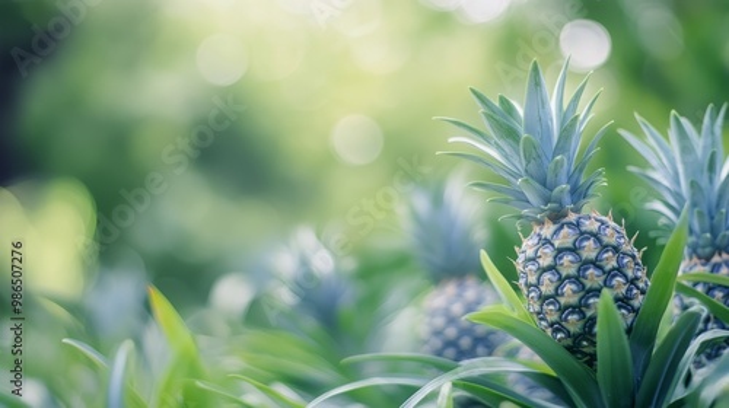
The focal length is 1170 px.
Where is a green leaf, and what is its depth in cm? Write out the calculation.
Pixel: (656, 299)
Opposite edges: (636, 383), (685, 212)
Apparent size = √((685 − 636)² + (383 − 212)²) = 178 px
Real size ≈ 15.4 cm
Depth = focal length × real size ÷ apparent size = 1170 × 15.4 ÷ 178 = 101.2 cm
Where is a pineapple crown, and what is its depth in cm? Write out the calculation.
Pixel: (535, 149)
Opposite edges: (502, 95), (566, 214)
Apparent size = √((566 − 502)² + (214 − 95)²) = 135 px
Real size ≈ 12.4 cm
Depth = focal length × real size ÷ apparent size = 1170 × 12.4 ÷ 135 = 107.5 cm
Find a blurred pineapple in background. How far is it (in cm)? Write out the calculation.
Pixel: (451, 270)
Opposite edges: (438, 182), (465, 359)
Apparent size = √((465 − 438)² + (359 − 182)²) = 179 px
Real size ≈ 24.3 cm
Depth = focal length × real size ÷ apparent size = 1170 × 24.3 ÷ 179 = 158.8 cm
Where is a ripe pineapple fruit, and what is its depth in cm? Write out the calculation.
Pixel: (557, 214)
Opposite edges: (531, 66), (595, 360)
Apparent size = √((595 − 531)² + (360 − 66)²) = 301 px
Real size ≈ 27.3 cm
Depth = focal length × real size ÷ apparent size = 1170 × 27.3 ÷ 301 = 106.1 cm
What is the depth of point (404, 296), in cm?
176.4
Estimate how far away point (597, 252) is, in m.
1.04
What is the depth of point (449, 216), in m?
1.63
